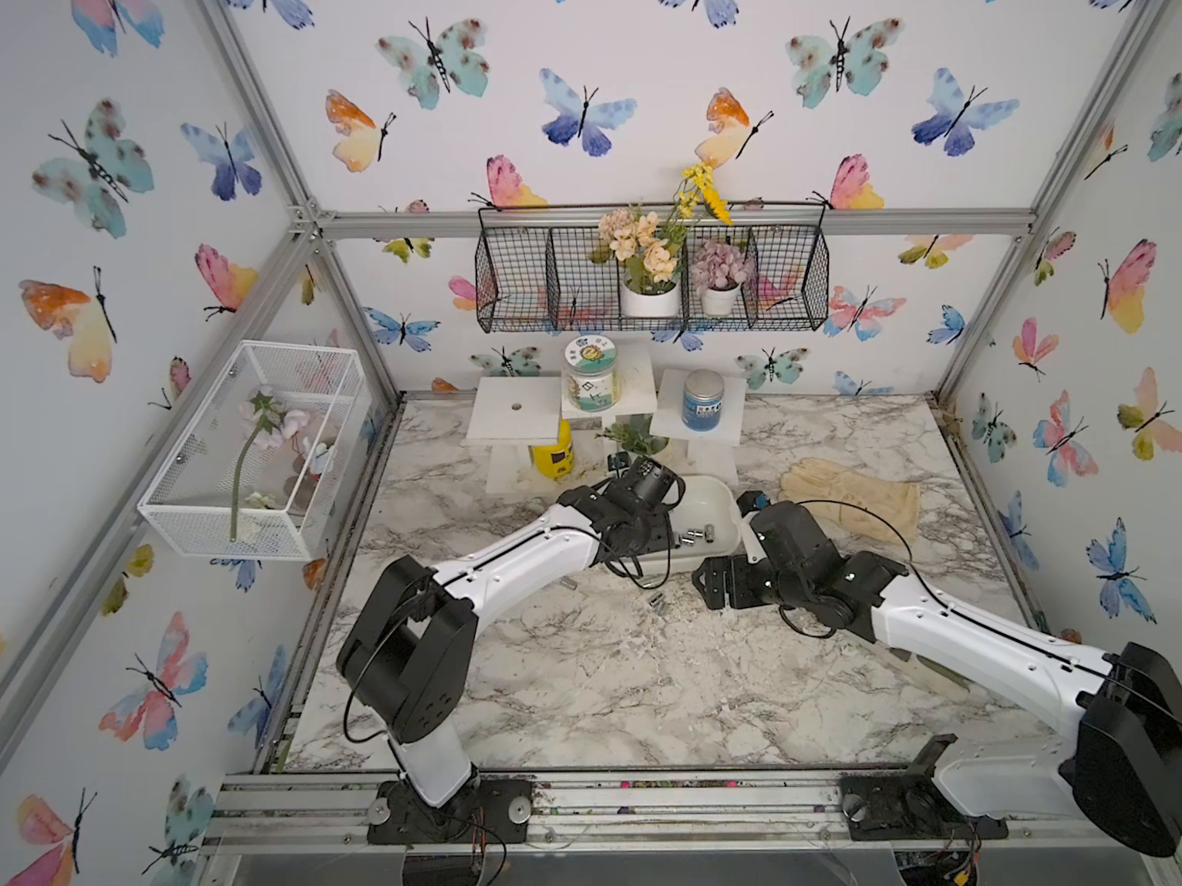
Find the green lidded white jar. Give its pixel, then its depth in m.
(591, 360), 0.841 m
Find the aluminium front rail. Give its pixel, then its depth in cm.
(570, 814), 76.2 cm
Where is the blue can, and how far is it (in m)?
(702, 394), 0.906 m
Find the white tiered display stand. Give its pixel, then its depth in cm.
(508, 417), 99.2 cm
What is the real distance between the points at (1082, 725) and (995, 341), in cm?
87.8
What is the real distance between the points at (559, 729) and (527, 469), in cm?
46.0
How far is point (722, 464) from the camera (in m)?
1.101
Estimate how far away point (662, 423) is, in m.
0.979
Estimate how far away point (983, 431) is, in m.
1.144
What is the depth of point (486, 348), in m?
1.191
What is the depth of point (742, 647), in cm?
89.8
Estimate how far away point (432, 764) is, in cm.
57.7
